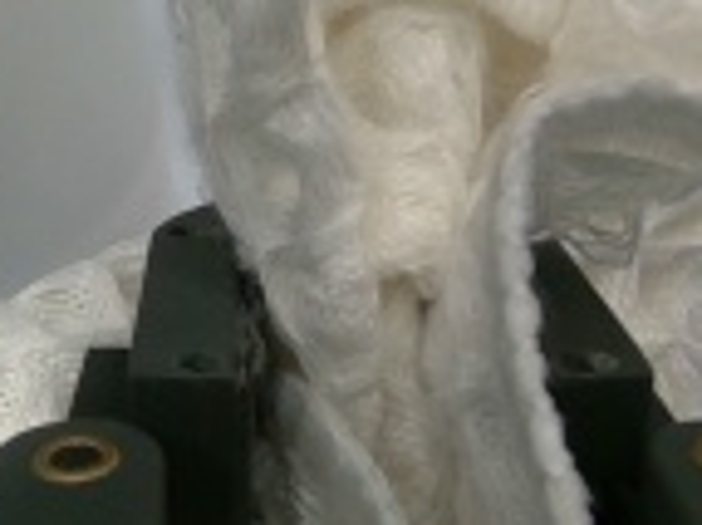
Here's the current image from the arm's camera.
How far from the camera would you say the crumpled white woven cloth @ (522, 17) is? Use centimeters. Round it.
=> 9 cm.
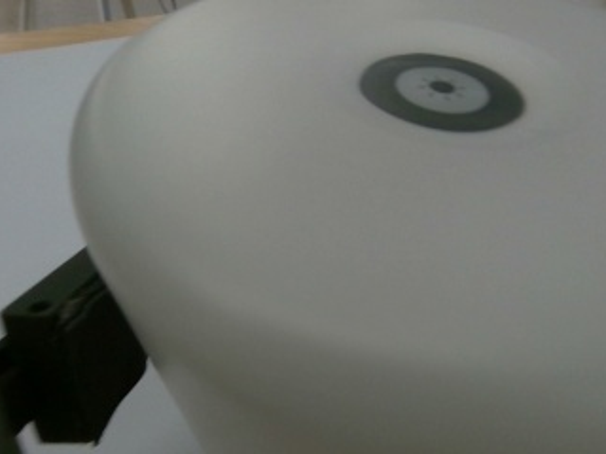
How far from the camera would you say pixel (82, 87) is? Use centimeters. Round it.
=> 28 cm.
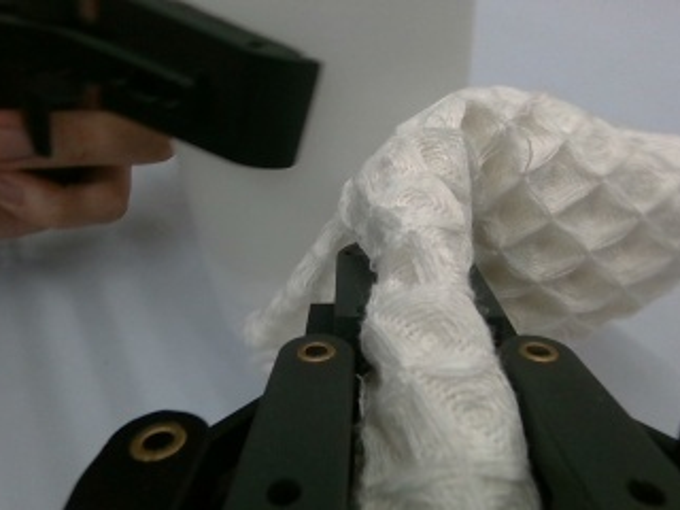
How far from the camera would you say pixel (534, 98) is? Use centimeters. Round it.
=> 11 cm.
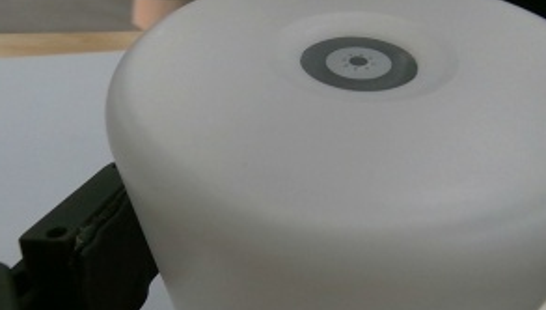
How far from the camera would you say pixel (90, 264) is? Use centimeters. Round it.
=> 7 cm.
